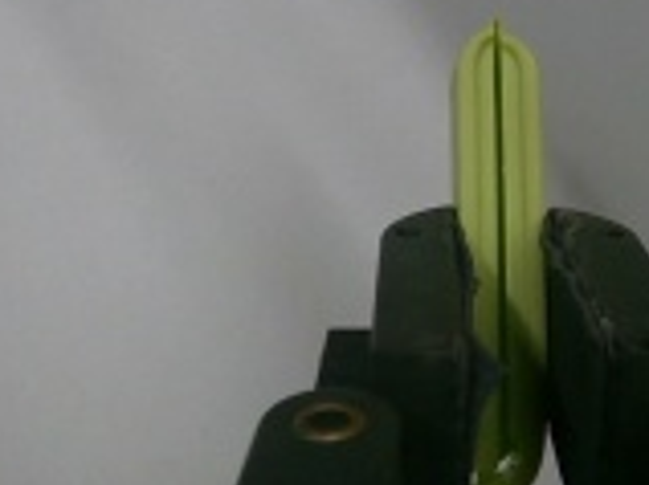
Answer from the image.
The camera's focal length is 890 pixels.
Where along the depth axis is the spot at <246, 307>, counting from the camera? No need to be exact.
0.16 m
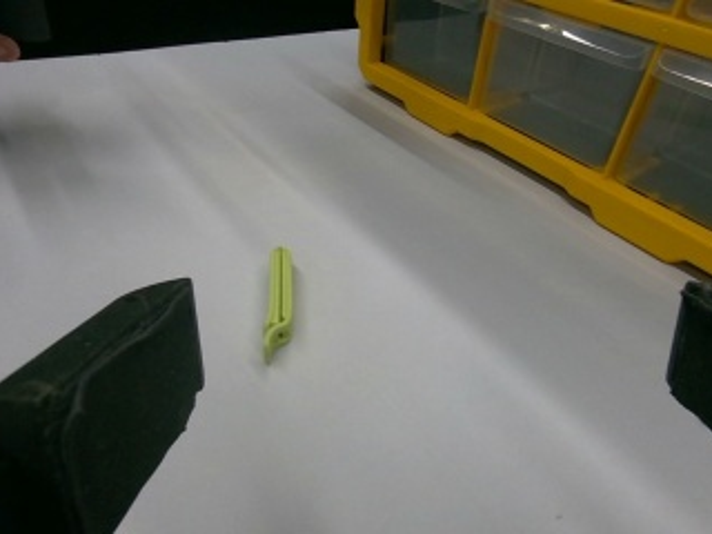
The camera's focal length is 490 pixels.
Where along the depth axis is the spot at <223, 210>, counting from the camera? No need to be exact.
0.30 m
